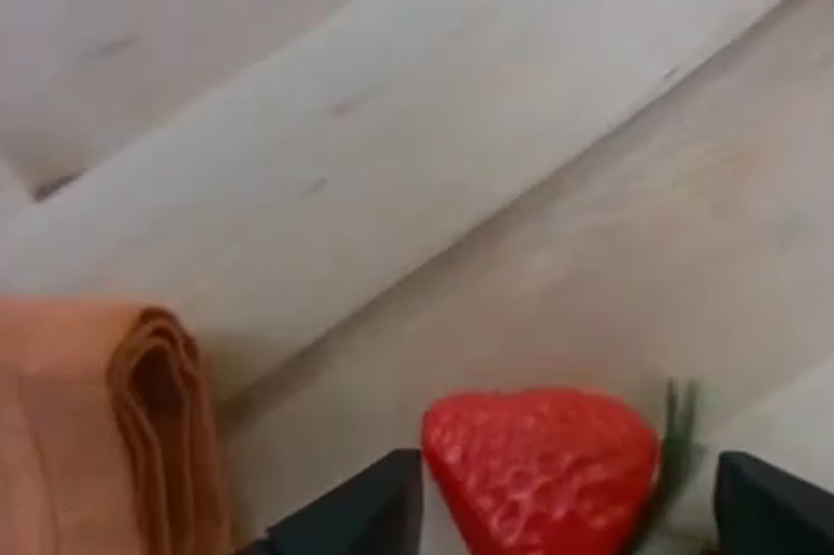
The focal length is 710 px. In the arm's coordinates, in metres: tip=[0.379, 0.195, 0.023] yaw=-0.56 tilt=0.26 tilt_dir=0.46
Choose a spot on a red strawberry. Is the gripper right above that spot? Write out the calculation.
Red strawberry: pixel (541, 495)
Spot straight below the gripper: (572, 480)
Gap right in the picture ≈ -0.006 m
Gap up in the picture ≈ 0.001 m
Picture right, in the arm's axes = (cos(yaw), sin(yaw)) = (cos(-0.56), sin(-0.56)) = (0.847, -0.531)
Picture up, in the arm's axes = (-sin(yaw), cos(yaw)) = (0.531, 0.847)
Move = gap right × picture right + gap up × picture up = -0.006 × (0.847, -0.531) + 0.001 × (0.531, 0.847) = (-0.005, 0.004) m
Goal = tip + move = (0.379, 0.195) + (-0.005, 0.004) = (0.374, 0.199) m
Length of the move = √((-0.005)² + 0.004²) = 0.006 m
Lined up (within 0.02 m)? 0.006 < 0.02, so yes
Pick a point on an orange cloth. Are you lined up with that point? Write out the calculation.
Orange cloth: pixel (1, 464)
Spot straight below the gripper: (572, 480)
Gap right in the picture ≈ -0.079 m
Gap up in the picture ≈ 0.006 m
Picture right, in the arm's axes = (cos(yaw), sin(yaw)) = (cos(-0.56), sin(-0.56)) = (0.847, -0.531)
Picture up, in the arm's axes = (-sin(yaw), cos(yaw)) = (0.531, 0.847)
Move = gap right × picture right + gap up × picture up = -0.079 × (0.847, -0.531) + 0.006 × (0.531, 0.847) = (-0.064, 0.047) m
Goal = tip + move = (0.379, 0.195) + (-0.064, 0.047) = (0.315, 0.242) m
Length of the move = √((-0.064)² + 0.047²) = 0.079 m
Lined up (within 0.02 m)? 0.079 ≥ 0.02, so no
